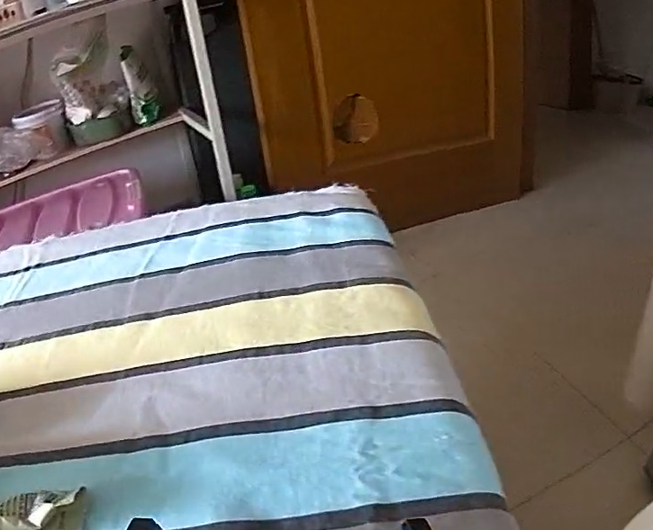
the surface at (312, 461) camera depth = 209 mm
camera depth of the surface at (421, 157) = 1404 mm
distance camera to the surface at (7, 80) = 1184 mm
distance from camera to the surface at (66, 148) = 1189 mm
